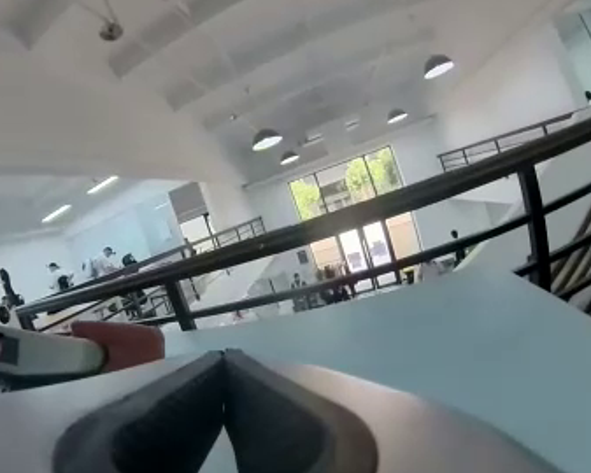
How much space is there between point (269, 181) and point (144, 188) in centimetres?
294.6

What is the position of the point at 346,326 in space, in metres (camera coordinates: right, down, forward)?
(0.138, 0.235, 0.695)

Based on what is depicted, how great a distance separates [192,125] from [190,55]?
1.630m

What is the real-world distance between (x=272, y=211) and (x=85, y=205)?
179.84 inches

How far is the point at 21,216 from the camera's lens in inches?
151.92

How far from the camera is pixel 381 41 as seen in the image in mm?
4125

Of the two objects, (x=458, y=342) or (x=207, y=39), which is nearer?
(x=458, y=342)

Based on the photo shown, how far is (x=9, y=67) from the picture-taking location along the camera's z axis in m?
1.287

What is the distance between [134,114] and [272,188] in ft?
12.393

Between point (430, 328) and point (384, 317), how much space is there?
134 millimetres

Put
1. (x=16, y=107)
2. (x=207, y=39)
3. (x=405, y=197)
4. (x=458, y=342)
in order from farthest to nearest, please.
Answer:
(x=207, y=39) → (x=16, y=107) → (x=405, y=197) → (x=458, y=342)

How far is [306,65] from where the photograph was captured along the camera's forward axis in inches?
170.08

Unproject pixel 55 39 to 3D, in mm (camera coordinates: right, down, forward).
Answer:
(-2411, -2140, 1605)

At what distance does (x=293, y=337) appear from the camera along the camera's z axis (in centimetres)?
71.5

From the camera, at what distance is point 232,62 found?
3.623 meters

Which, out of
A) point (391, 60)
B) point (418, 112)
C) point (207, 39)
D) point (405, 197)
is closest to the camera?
point (405, 197)

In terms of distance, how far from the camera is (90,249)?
5.076 metres

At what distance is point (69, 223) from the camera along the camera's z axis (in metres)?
4.881

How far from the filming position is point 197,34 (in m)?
2.758

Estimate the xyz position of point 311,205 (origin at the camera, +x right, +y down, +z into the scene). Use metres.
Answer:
(0.389, -0.732, 6.425)

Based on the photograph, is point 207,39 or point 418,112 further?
point 418,112

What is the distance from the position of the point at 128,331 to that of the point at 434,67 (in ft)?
15.270

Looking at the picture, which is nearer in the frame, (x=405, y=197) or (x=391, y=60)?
(x=405, y=197)
